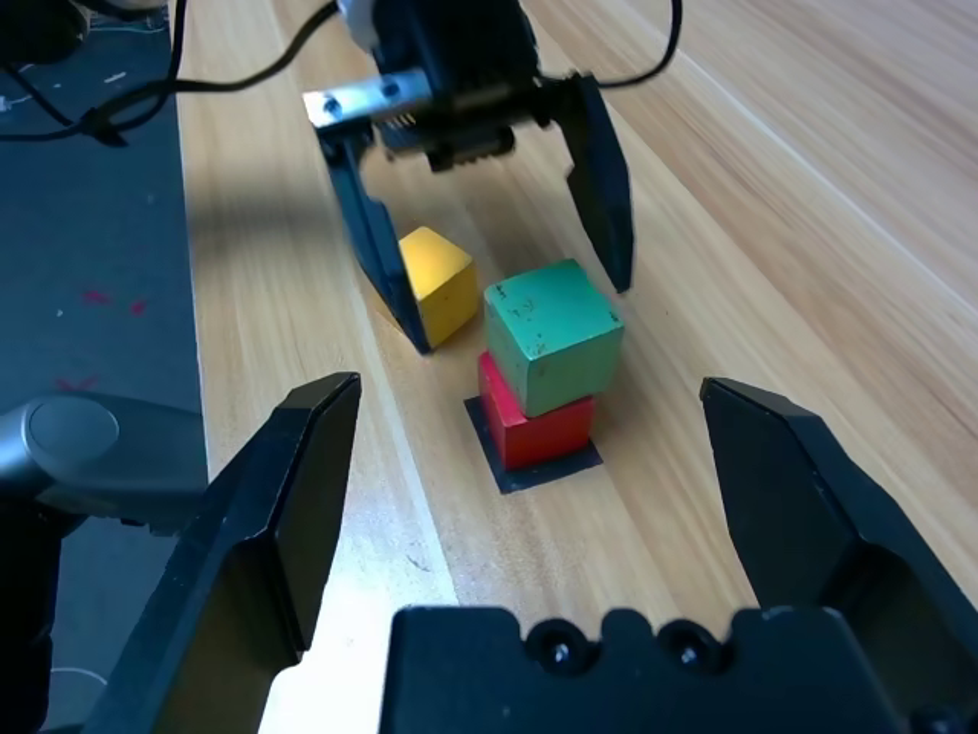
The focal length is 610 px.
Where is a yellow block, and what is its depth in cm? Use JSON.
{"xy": [443, 282], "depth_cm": 29.1}
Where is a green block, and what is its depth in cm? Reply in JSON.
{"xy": [555, 332], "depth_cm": 22.4}
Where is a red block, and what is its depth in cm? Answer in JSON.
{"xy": [527, 442], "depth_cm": 25.6}
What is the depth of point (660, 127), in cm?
43.3
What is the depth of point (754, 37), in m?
0.505
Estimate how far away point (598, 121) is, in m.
0.212
